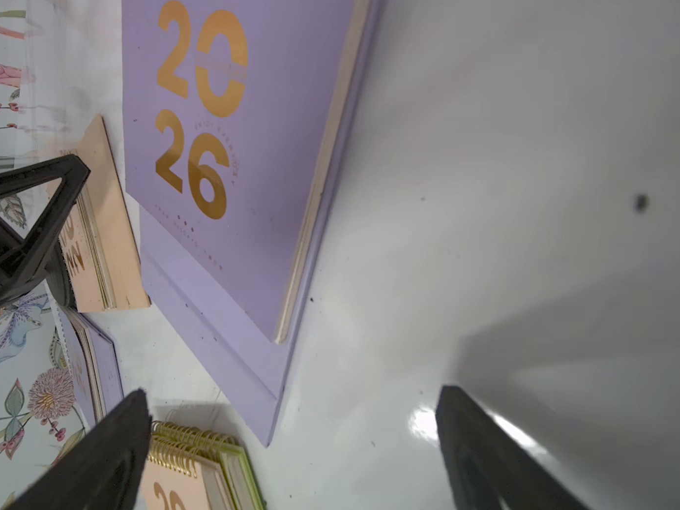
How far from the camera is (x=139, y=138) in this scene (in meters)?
0.195

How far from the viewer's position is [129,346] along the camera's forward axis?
1.008 ft

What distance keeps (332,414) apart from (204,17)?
0.169m

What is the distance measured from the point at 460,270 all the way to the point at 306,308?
66 millimetres

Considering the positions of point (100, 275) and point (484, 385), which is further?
point (100, 275)

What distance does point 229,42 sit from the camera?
0.123 metres

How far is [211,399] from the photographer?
0.709 ft

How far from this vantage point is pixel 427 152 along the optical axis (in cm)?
9.7

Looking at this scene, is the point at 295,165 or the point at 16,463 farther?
the point at 16,463

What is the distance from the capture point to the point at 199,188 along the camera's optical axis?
16.5 centimetres

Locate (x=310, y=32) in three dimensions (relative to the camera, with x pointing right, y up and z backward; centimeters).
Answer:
(-1.0, 6.8, -10.3)

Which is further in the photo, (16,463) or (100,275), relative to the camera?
(16,463)

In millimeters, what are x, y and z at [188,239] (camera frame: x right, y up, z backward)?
(-92, 9, -187)

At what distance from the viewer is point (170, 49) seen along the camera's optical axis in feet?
0.491

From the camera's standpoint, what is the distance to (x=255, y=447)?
0.195 metres

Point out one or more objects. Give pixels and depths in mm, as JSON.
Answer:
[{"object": "yellow-green calendar", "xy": [251, 486], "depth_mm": 198}]

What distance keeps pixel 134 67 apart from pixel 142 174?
0.205ft

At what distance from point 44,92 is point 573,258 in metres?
0.490
